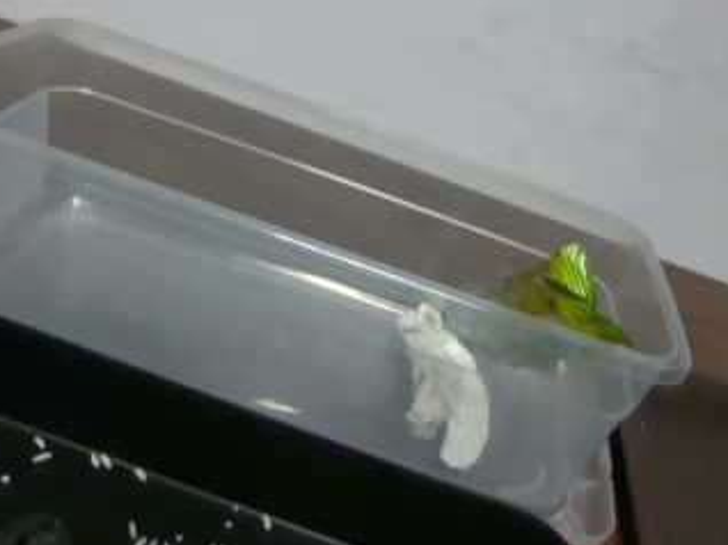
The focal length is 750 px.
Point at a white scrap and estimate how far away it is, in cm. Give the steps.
Position in the image: (452, 397)
Edges: (414, 389), (481, 383)
Span in the image = sqrt((481 - 414)**2 + (389 - 383)**2) = 67 px
Physical span ~ 2.6 cm
Distance = focal length * physical span / span in the image = 750 * 2.6 / 67 = 29.1 cm
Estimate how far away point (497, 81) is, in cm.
56.2
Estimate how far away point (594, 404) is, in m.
0.29
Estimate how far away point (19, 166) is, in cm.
26.1
